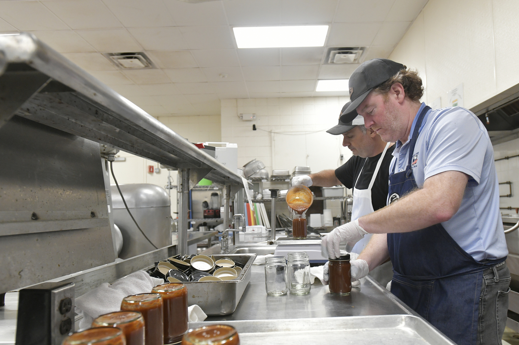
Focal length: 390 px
Which one is closer to the lens, the metal tray @ (221, 289) or the black baseball cap @ (367, 82), in this image?
=> the metal tray
From where this photo was taken, how far away is the white towel on counter @ (112, 296)?
=> ~32.7 in
what depth is the spot at (461, 308) at
=> ~41.0 in
What distance separates the man wearing black baseball cap @ (432, 209) from the camera?
=> ~39.3 in
Which one's nearer, the jar filled with sauce @ (149, 325) or the spot at (484, 237)?
=> the jar filled with sauce @ (149, 325)
is the camera less than 23 in away from the spot at (427, 259)
=> no
